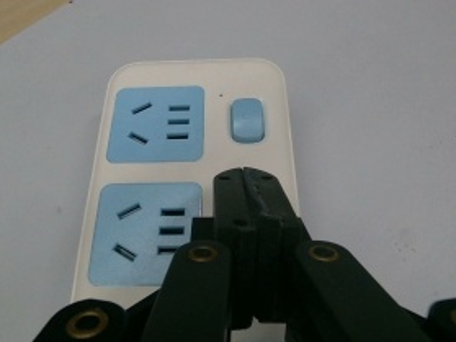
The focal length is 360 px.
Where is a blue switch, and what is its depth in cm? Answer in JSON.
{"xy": [247, 120], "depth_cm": 12.7}
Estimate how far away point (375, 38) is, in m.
0.183
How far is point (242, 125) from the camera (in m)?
0.126
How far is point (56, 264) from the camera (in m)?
0.139
